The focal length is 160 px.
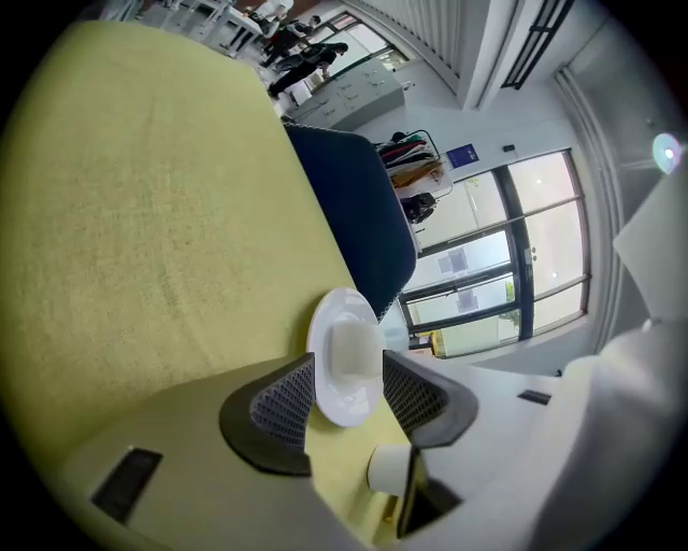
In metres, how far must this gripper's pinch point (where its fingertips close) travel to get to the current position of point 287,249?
0.106

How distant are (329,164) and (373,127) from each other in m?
3.121

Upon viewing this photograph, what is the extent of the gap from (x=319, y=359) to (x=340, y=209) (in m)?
0.211

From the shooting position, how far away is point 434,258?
111.00 inches

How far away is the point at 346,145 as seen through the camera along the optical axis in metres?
0.234

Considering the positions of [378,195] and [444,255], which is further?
[444,255]

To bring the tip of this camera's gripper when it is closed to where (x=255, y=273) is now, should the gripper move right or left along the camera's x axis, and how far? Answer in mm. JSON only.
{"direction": "left", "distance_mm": 76}

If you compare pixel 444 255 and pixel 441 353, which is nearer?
pixel 444 255

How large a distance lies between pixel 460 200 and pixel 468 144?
940 millimetres

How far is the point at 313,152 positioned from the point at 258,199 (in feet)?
0.532

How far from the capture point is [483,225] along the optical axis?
229.6 cm

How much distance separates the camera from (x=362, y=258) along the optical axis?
0.261 meters

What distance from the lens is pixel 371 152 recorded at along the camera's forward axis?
243 millimetres

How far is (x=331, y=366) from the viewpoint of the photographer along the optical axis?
0.148m

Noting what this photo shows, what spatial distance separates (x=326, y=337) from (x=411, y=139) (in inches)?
108.55

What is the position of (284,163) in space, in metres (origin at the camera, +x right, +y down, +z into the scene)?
(-0.078, -0.140, 0.174)

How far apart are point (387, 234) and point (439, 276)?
311.6cm

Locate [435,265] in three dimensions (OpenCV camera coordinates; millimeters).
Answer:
(1691, -180, 2844)

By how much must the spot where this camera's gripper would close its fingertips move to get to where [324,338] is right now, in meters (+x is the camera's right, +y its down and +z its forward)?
(-0.029, 0.007, 0.038)

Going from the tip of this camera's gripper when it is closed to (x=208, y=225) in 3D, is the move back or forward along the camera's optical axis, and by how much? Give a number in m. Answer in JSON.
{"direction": "back", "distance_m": 0.021}

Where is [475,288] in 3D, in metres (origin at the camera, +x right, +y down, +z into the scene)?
(2.485, 0.272, 2.644)

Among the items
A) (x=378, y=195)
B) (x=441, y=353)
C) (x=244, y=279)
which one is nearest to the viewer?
(x=244, y=279)

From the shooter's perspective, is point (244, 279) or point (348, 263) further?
point (348, 263)

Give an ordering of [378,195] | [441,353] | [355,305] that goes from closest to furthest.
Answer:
[355,305] → [378,195] → [441,353]

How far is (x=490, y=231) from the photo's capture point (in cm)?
226.3

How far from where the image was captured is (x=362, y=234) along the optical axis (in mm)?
257

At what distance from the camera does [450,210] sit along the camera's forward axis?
2.444 metres
